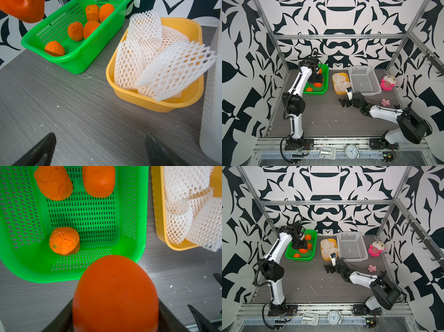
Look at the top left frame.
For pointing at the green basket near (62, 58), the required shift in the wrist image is up.
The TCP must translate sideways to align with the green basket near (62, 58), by 0.089 m to the left.
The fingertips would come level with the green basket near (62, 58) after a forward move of 0.147 m.
